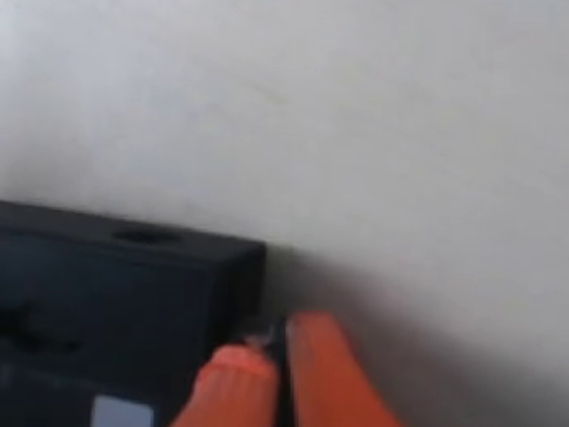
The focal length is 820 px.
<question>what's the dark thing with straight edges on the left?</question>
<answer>it looks like a black box-shaped object.</answer>
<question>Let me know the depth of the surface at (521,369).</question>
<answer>Roughly 4.7 in.</answer>
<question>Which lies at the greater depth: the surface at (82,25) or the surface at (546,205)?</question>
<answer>The surface at (82,25).</answer>
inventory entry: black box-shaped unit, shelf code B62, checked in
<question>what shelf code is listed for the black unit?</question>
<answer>shelf code B62</answer>
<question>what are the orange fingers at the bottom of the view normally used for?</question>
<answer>they're normally used for gripping and picking things up.</answer>
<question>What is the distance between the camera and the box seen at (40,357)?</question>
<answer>Roughly 4.5 in.</answer>
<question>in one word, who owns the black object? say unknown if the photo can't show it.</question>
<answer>unknown</answer>
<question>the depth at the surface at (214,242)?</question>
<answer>Roughly 4.9 in.</answer>
